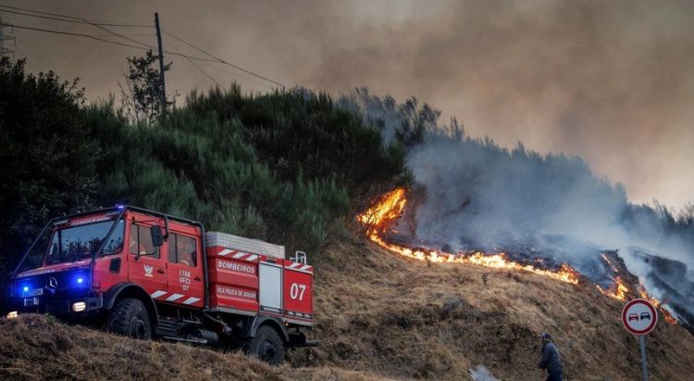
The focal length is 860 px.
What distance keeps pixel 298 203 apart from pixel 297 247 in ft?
6.77

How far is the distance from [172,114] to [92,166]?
45.0 ft

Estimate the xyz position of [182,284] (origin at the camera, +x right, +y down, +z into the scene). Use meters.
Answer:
(-3.15, 1.79, 16.41)

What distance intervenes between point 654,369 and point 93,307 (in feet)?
70.6

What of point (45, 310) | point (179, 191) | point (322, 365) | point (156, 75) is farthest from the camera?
point (156, 75)

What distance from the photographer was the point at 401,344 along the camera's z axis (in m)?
24.2

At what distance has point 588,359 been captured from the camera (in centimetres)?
2744

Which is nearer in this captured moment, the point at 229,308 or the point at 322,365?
the point at 229,308

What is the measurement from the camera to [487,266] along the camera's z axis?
35594 millimetres

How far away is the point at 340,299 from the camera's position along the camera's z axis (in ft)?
91.8

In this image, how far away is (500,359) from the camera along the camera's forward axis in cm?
2456

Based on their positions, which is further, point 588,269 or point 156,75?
point 156,75

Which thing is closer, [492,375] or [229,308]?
[229,308]

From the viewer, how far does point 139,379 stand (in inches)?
482

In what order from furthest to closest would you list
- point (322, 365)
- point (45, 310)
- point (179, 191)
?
point (179, 191) > point (322, 365) > point (45, 310)

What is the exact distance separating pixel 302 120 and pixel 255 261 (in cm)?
1969

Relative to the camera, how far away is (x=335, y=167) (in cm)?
3609

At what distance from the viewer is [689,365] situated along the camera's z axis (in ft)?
103

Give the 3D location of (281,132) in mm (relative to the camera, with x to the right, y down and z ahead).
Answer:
(-2739, -2448, 35969)

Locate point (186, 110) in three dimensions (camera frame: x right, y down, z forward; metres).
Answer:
(-7.07, -3.50, 37.72)

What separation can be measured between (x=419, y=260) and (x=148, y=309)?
21.9 metres

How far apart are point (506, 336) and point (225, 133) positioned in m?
14.9

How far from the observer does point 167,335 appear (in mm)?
15758
